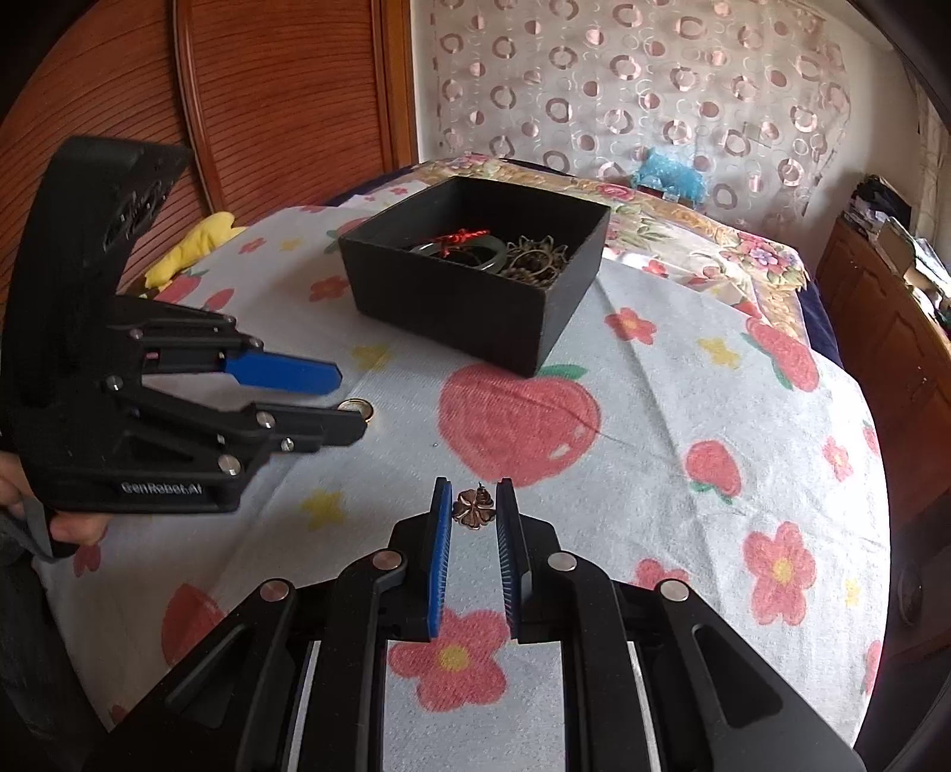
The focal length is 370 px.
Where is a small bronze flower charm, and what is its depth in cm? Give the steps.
Pixel: (474, 510)
Edges: (462, 491), (483, 525)
Size in pixels = √((483 - 462)² + (525 - 491)²) = 40 px
True size ≈ 1.4 cm
Distance = focal length · true size / size in pixels = 370 · 1.4 / 40 = 12.9 cm
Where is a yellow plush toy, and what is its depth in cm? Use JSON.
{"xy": [213, 231], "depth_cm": 47.3}
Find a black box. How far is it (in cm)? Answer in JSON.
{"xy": [506, 322], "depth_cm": 17.0}
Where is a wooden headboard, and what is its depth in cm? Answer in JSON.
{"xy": [312, 135], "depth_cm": 79.0}
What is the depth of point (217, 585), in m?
0.120
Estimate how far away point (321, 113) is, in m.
0.770
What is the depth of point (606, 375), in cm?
19.1
